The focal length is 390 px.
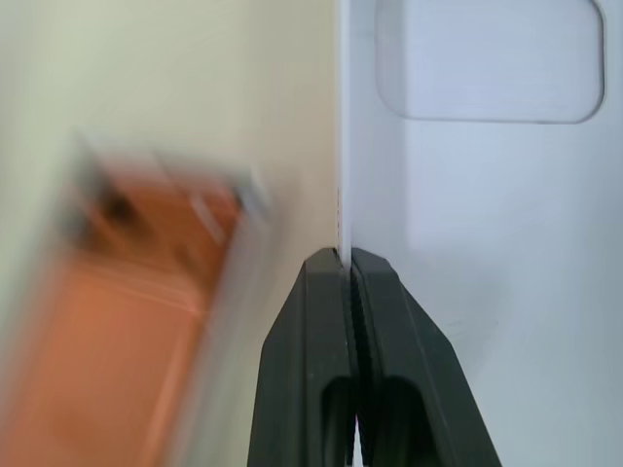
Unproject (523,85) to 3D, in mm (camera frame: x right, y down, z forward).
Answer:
(66, -45, 116)

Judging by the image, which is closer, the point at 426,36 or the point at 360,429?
the point at 360,429

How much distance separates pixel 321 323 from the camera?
65 mm

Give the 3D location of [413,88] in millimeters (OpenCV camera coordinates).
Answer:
(32, -43, 114)

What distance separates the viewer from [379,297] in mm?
71

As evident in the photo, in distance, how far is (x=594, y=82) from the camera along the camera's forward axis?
0.389 feet

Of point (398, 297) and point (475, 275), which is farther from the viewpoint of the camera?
point (475, 275)

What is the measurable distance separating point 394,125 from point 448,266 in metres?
0.043

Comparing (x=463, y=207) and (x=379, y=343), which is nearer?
(x=379, y=343)

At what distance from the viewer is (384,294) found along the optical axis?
0.071 meters

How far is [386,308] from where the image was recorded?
6.9 centimetres

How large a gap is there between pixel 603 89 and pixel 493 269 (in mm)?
71

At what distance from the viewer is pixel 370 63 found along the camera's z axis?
0.371 feet

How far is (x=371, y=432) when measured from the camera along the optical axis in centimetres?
6.4

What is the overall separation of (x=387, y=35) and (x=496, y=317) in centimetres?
8.8

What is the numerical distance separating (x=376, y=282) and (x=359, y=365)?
0.052 feet

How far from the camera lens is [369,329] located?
0.217ft

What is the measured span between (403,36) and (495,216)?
61mm

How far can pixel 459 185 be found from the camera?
0.112 metres

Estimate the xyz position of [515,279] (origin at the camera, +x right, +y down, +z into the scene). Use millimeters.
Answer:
(57, 13, 104)
